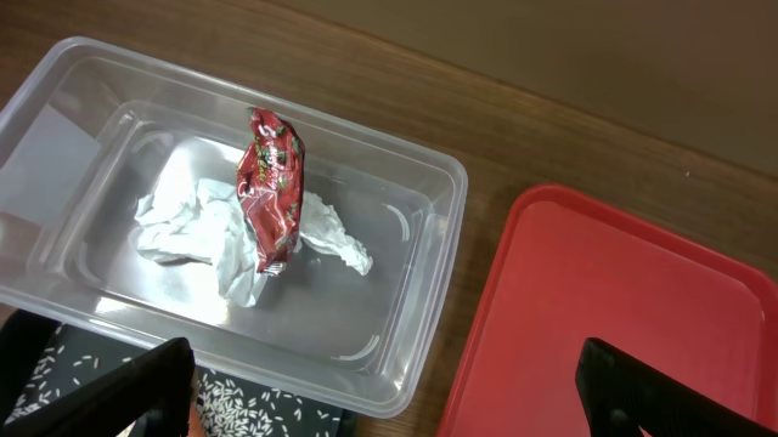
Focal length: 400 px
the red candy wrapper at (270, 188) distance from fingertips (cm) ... 24.4
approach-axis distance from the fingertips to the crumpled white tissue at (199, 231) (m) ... 0.221
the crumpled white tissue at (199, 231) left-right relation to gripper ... left
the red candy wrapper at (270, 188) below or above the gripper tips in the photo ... above
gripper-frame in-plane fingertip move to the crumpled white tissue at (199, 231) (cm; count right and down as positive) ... -15.9, 8.2
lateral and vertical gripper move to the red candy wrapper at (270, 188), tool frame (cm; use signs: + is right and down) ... -9.4, 4.4
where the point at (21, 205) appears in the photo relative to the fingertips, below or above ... above
